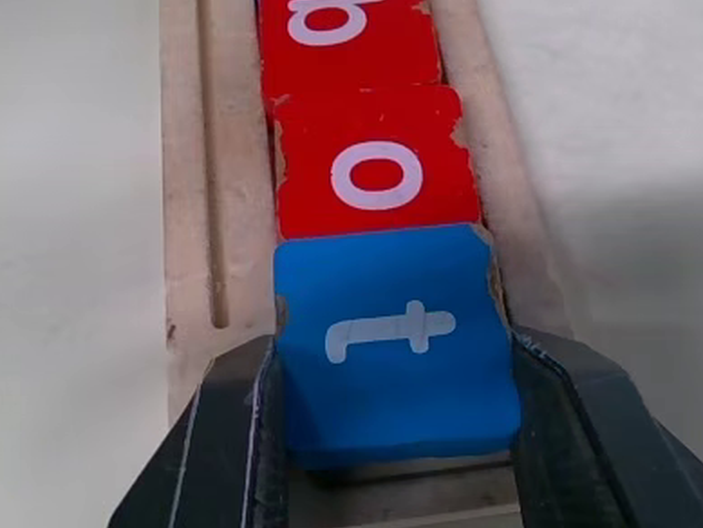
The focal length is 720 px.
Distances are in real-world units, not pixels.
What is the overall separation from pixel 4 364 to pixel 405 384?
0.220 feet

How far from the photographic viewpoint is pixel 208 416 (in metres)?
0.07

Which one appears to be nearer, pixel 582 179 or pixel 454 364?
pixel 454 364

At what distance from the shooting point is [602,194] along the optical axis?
12.5cm

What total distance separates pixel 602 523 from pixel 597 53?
4.10 inches

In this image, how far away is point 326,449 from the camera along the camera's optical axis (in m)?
0.09

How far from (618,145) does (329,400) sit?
76 millimetres

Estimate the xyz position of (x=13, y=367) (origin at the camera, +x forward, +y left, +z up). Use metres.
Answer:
(0.111, 0.054, -0.017)

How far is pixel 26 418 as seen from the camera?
4.20 inches

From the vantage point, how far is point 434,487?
3.86 inches

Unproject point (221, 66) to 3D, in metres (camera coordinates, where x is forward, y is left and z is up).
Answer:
(0.133, 0.024, 0.036)

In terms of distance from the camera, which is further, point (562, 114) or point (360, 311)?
point (562, 114)

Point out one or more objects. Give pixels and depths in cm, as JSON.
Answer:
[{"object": "wooden tray", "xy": [192, 165], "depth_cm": 12.1}, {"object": "letter blocks", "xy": [371, 165], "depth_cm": 11.3}]

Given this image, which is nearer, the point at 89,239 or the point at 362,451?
the point at 362,451

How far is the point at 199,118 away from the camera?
0.13m

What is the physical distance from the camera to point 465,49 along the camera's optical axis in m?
0.14

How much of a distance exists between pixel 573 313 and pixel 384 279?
0.04 metres

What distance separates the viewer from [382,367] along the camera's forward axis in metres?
0.09
